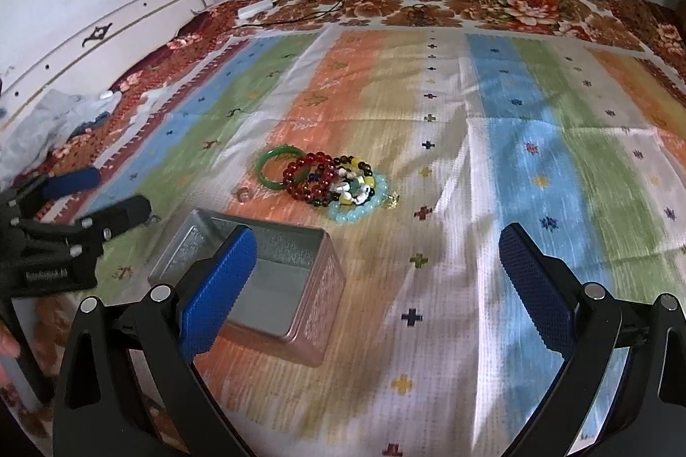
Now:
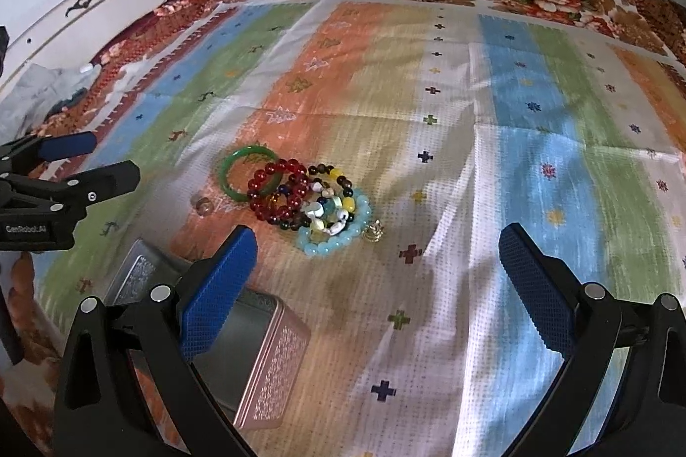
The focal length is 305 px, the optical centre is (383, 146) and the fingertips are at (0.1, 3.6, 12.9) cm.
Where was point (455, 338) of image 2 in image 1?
[466, 271]
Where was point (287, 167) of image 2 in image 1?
[315, 159]
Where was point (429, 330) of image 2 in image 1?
[444, 264]
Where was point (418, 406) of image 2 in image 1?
[442, 327]
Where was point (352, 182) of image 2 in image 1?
[370, 166]
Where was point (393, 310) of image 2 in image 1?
[413, 254]
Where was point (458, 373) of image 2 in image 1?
[473, 297]
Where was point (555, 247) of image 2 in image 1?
[543, 204]
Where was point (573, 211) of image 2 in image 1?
[556, 177]
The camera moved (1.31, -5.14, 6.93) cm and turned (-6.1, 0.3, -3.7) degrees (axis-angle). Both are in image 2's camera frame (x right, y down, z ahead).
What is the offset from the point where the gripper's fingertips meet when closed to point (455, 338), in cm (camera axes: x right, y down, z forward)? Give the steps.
Same point in image 1: (466, 271)
Lens distortion: too large to triangulate
Depth by eye ≈ 18.1 cm
Right of the camera ≈ 5.1 cm
Down from the camera ≈ 13.6 cm
Offset = (right, down, depth) - fingertips = (5.1, 13.6, 18.1) - (0.1, 3.6, 12.9) = (5.0, 10.0, 5.2) cm
Would the fingertips close on that exact spot? no
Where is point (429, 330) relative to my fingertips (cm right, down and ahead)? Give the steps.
Same point in image 1: (444, 264)
Lens distortion: too large to triangulate
Depth by eye ≈ 18.7 cm
Right of the camera ≈ 3.3 cm
Down from the camera ≈ 13.1 cm
Offset = (right, down, depth) - fingertips = (3.3, 13.1, 18.7) - (0.1, 3.6, 12.9) = (3.2, 9.5, 5.8) cm
Would the fingertips close on that exact spot? no
